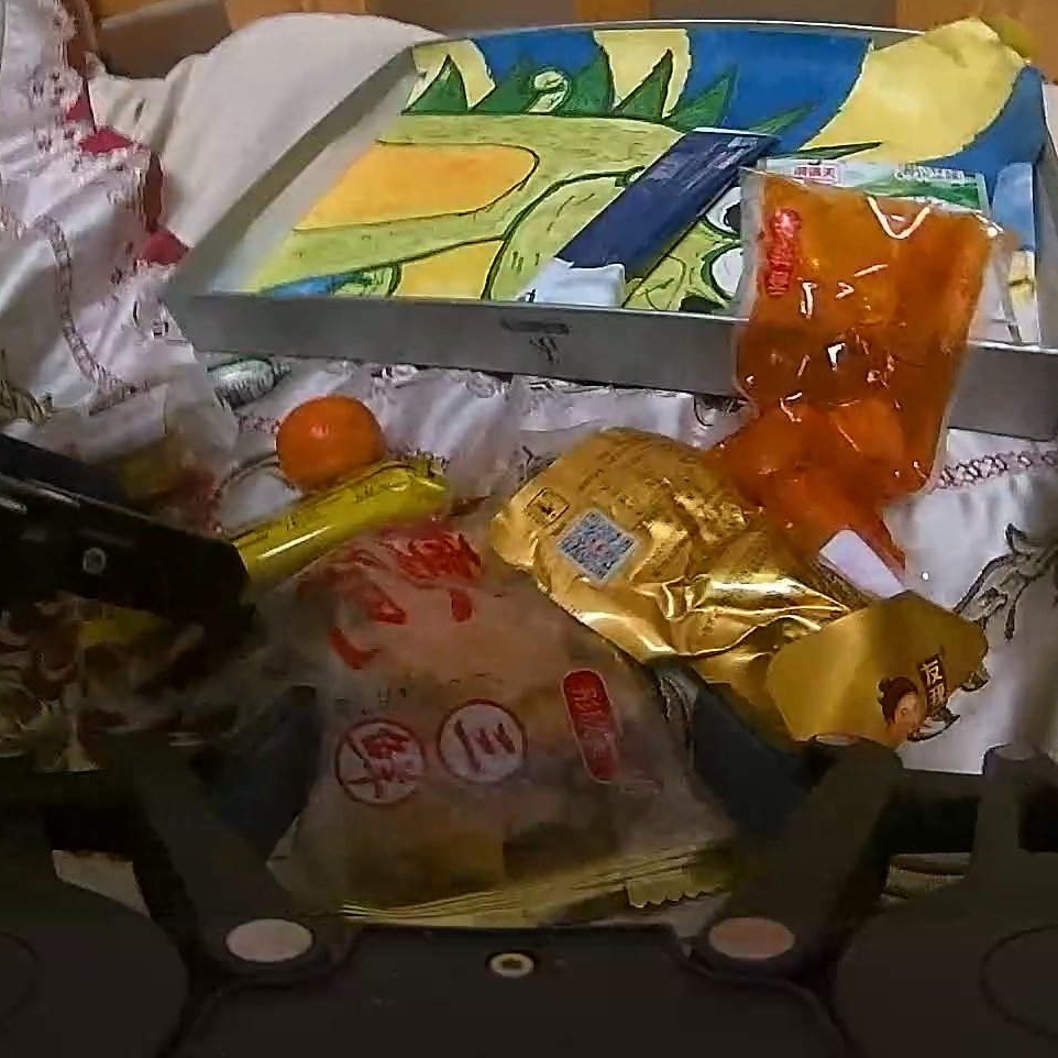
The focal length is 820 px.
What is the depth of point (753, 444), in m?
0.202
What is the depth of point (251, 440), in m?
0.280
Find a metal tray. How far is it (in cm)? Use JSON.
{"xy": [1012, 389], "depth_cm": 19.7}
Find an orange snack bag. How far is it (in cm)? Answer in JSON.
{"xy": [866, 290], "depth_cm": 18.5}
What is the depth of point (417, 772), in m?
0.138
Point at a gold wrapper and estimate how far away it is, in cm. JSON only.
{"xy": [640, 538], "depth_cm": 17.2}
